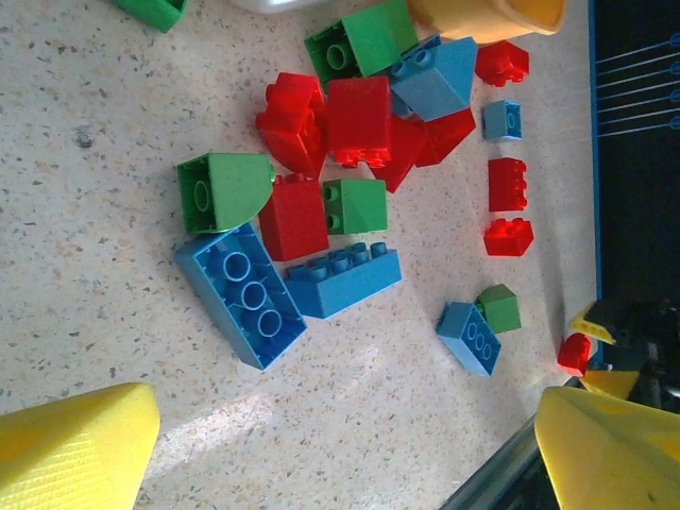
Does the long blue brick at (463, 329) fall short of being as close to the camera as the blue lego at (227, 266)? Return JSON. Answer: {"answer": "yes"}
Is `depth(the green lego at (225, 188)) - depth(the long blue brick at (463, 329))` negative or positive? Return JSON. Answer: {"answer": "negative"}
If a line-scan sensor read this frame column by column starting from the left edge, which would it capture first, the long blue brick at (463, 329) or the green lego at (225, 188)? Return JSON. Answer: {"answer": "the green lego"}
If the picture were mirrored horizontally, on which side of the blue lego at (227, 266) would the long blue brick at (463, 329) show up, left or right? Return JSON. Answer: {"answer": "left"}
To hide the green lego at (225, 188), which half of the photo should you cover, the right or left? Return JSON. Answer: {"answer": "left"}
